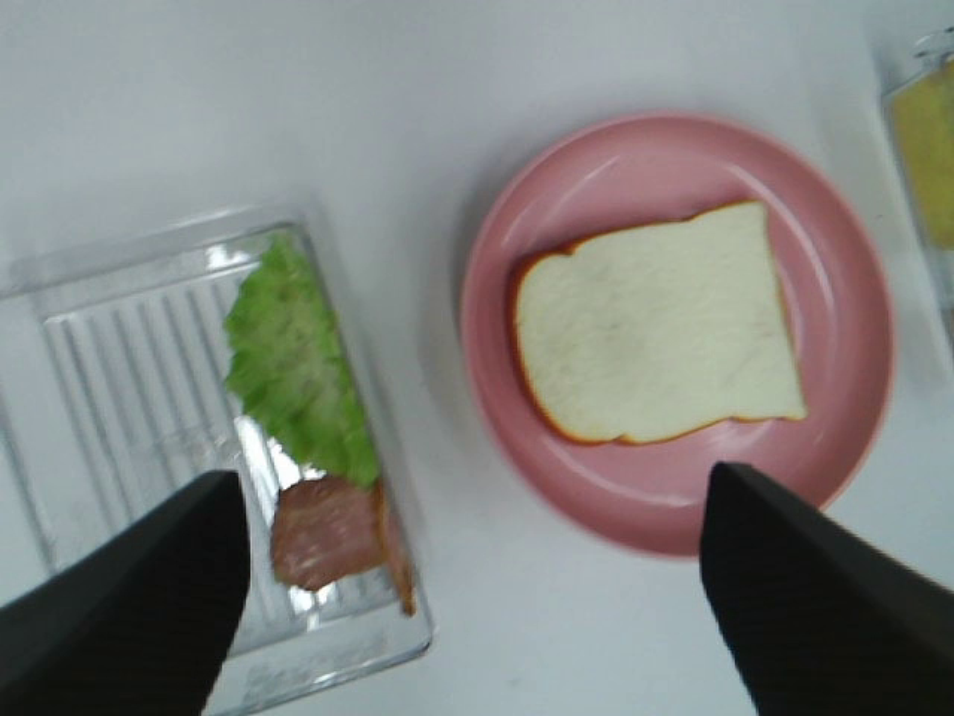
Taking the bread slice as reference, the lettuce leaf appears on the left side in the photo.
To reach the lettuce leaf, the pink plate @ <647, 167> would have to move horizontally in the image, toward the left.
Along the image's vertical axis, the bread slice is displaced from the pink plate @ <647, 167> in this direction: down.
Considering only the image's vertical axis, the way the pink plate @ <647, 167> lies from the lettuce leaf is up.
